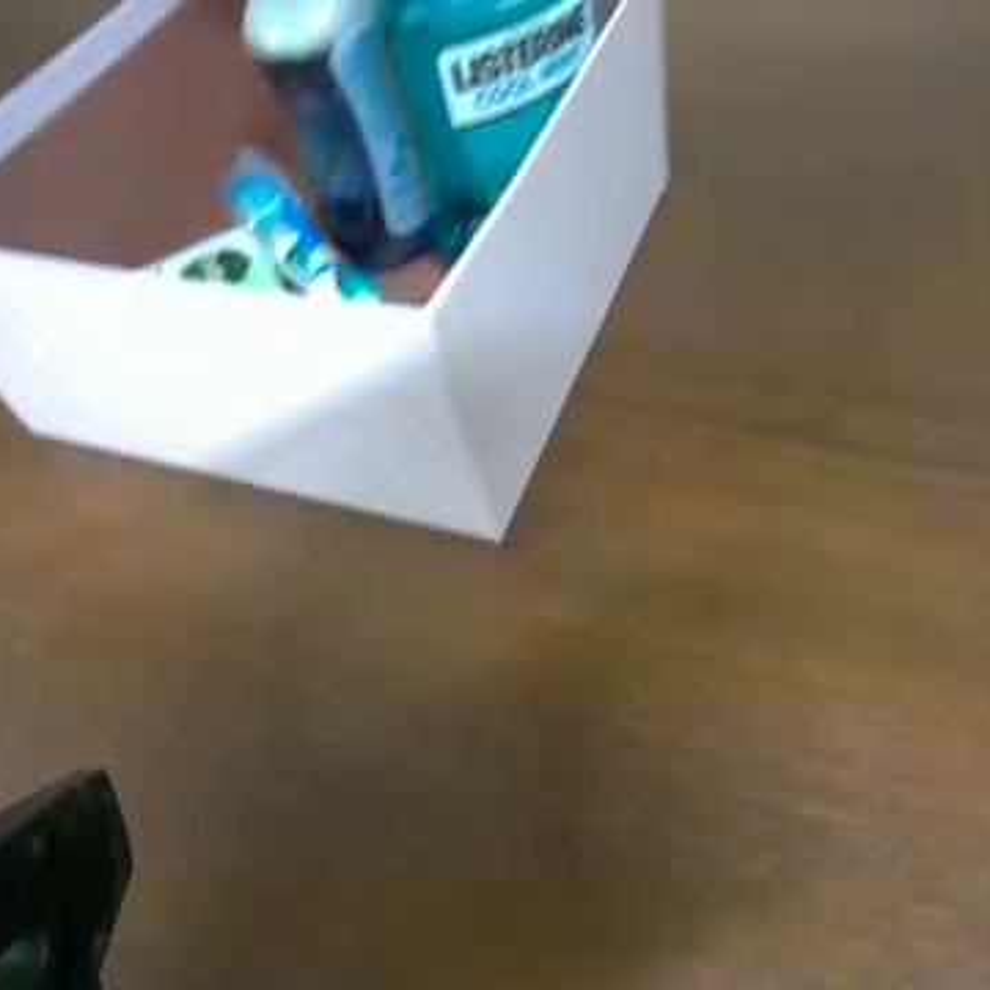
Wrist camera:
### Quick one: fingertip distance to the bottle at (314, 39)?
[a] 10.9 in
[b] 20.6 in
[a]

